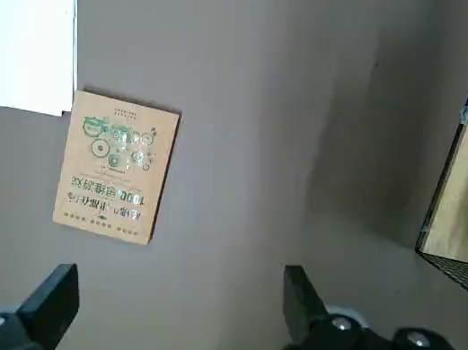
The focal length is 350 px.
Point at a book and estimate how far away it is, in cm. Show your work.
Pixel: (119, 141)
Endpoints: (97, 232), (128, 102)
Size in the image = √((128 - 97)² + (232 - 102)²) = 134 px
Actual size ≈ 23.2 cm
Depth = focal length × actual size / size in the image = 350 × 23.2 / 134 = 60.6 cm
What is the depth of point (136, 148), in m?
0.57
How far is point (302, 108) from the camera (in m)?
0.56
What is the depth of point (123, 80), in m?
0.57
